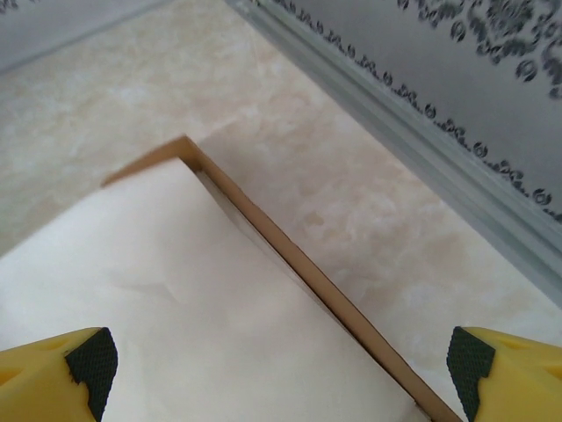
Along the camera's viewing axis, the brown board near (x=336, y=303) is 19 cm out.
In this image, the depth of the point at (x=32, y=48) is roughly 41 cm.
Weighing the point at (x=497, y=280) against the point at (x=493, y=385) for camera distance, the nearer is the point at (x=493, y=385).
The point at (x=176, y=140) appears at a camera distance of 21 cm.
